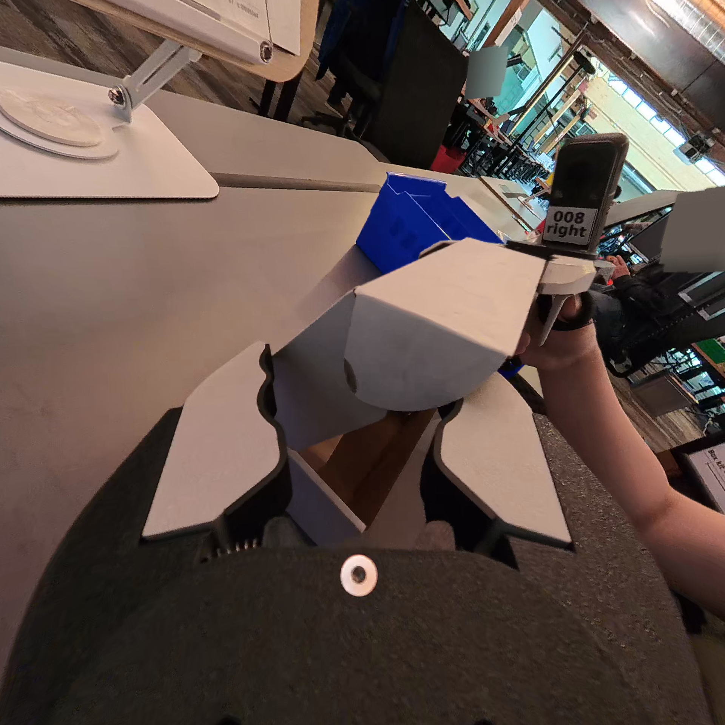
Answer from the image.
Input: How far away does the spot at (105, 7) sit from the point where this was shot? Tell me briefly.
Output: The depth of the spot at (105, 7) is 17.1 centimeters.
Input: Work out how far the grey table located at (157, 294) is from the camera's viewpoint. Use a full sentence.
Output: Along the camera's viewing axis, the grey table located at (157, 294) is 23.0 centimeters out.
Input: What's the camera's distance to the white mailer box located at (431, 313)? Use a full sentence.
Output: Measured from the camera, the white mailer box located at (431, 313) is 9.0 centimeters away.
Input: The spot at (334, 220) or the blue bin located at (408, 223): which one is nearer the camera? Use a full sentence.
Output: Of the spot at (334, 220) and the blue bin located at (408, 223), the shallower in depth is the blue bin located at (408, 223).
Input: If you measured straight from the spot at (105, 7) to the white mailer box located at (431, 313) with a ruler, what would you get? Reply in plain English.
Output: Straight-line distance, the spot at (105, 7) to the white mailer box located at (431, 313): 26.1 centimeters.
